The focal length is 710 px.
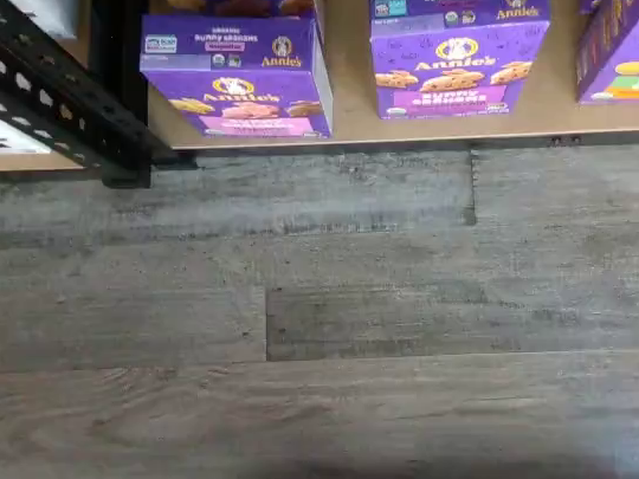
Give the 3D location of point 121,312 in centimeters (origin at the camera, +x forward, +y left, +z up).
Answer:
(82.4, 22.5, -8.4)

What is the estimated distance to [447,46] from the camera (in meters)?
0.576

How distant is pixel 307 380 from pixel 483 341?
198mm

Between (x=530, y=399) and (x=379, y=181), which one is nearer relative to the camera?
(x=530, y=399)

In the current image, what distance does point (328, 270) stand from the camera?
80.3 centimetres

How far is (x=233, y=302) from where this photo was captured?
31.92 inches

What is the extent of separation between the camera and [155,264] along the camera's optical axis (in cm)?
83.0

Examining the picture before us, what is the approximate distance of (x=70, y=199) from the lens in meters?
0.856

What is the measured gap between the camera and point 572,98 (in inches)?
28.98

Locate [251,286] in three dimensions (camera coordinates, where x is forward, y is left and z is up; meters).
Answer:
(0.811, 0.077, -0.054)

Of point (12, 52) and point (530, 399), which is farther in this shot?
point (530, 399)

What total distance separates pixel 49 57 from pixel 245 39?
0.490 feet

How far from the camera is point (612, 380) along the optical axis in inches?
29.41

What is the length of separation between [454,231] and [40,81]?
1.453 ft

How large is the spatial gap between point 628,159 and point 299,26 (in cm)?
42.9

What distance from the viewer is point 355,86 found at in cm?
76.3

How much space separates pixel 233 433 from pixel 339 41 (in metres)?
0.441

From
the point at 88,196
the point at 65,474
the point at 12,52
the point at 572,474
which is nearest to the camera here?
the point at 12,52

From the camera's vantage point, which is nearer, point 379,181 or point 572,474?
point 572,474

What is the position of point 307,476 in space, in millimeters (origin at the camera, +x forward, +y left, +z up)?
(769, 13, -254)

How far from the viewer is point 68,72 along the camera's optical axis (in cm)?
58.2

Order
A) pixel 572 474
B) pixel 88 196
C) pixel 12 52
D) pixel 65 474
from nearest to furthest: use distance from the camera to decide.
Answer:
pixel 12 52
pixel 572 474
pixel 65 474
pixel 88 196

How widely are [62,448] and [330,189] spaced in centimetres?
41.5
